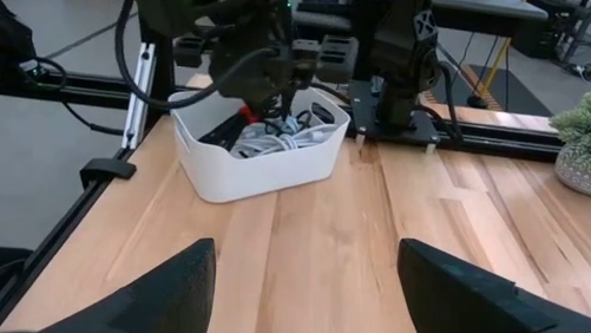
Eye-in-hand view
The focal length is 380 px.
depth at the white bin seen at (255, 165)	42.0 centimeters
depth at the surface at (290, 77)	37.0 centimeters
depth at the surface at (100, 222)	38.4 centimeters
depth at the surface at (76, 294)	30.9 centimeters
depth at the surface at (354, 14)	97.2 centimeters
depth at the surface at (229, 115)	50.4 centimeters
